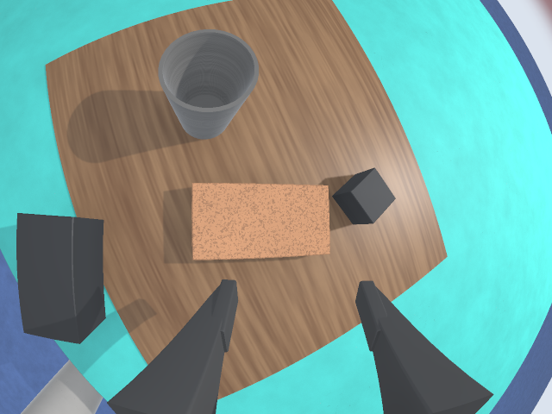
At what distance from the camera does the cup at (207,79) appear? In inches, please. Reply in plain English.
The camera is separated from the cup at (207,79) by 8.8 in.
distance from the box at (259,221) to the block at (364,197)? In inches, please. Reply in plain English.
In the real scene, the box at (259,221) and the block at (364,197) are separated by 3.8 in, point to point.
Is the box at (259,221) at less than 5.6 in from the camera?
no
